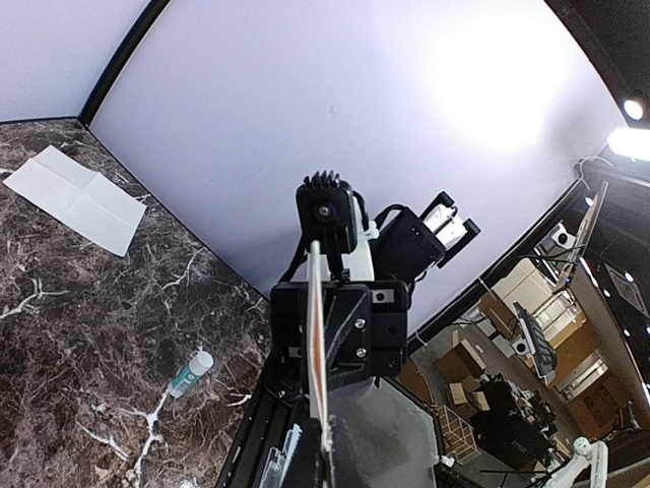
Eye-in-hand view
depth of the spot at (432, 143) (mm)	683
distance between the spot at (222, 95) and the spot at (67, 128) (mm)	376
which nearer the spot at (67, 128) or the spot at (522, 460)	spot at (67, 128)
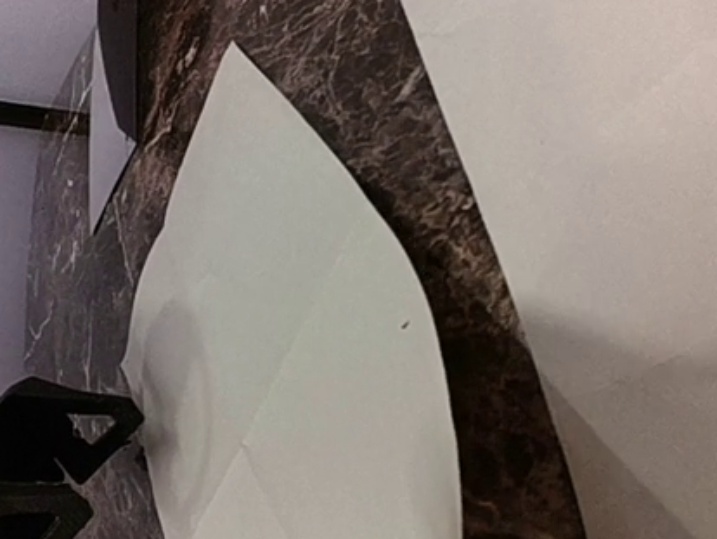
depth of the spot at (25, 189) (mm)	825
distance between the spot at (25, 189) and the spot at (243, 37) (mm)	767
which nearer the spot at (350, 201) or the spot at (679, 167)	spot at (679, 167)
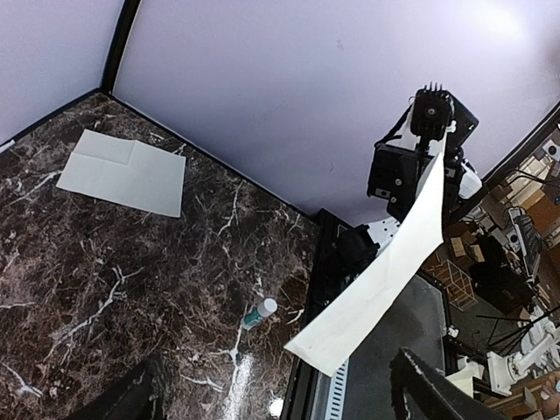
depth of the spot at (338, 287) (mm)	660
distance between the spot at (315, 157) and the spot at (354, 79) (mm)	223
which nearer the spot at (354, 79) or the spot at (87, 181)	spot at (87, 181)
